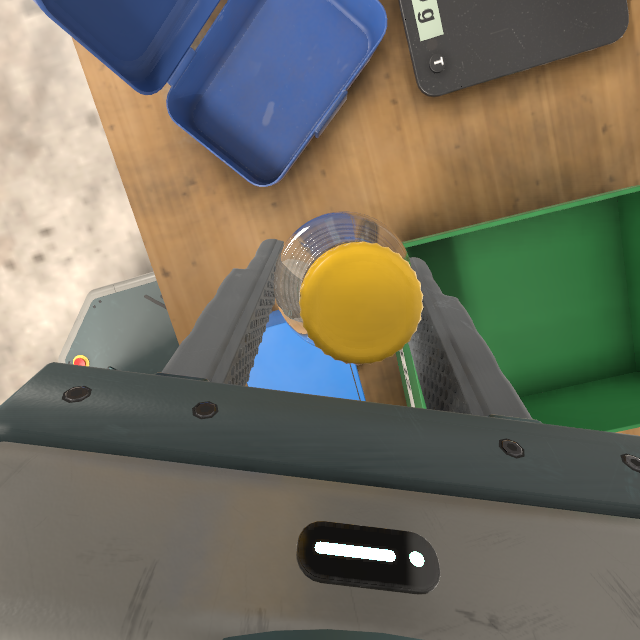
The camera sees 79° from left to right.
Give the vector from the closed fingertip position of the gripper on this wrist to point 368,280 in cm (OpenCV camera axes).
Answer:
(0.0, 1.7, -11.3)

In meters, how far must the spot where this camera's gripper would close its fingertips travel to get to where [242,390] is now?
0.14

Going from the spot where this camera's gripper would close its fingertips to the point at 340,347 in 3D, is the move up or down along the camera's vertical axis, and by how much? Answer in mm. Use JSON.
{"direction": "down", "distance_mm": 34}

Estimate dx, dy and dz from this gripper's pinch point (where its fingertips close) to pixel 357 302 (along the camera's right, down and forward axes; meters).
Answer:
(-0.002, 0.023, -0.112)

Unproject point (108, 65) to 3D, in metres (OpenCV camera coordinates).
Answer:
(-0.177, -0.213, 0.324)

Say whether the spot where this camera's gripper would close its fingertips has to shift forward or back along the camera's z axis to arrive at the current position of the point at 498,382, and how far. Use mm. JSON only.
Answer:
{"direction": "back", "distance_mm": 96}

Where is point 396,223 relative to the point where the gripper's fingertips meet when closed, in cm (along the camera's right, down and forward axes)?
(7.6, -8.4, 23.7)

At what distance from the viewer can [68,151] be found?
4.170ft

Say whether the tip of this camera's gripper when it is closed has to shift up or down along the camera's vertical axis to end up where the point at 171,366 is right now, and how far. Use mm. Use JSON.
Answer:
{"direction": "down", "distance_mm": 39}

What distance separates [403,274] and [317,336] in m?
0.03

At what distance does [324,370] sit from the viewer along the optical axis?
1.145ft

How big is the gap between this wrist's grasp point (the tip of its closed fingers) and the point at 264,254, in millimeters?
47

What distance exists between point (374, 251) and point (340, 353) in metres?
0.03

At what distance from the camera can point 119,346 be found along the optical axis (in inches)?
43.71

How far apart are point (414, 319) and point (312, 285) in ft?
0.09

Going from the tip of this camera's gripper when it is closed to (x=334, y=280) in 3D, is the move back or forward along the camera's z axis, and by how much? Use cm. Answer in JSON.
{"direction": "back", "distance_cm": 11.3}

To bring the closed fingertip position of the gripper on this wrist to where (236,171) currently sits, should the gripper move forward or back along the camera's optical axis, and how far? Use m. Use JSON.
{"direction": "forward", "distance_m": 0.189}

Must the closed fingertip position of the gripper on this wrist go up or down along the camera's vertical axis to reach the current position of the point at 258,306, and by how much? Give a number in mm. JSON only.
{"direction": "down", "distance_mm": 22}

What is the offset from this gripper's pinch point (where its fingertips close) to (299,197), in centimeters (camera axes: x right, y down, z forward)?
(-3.5, -11.3, 23.4)

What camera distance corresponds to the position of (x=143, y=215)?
0.45 m
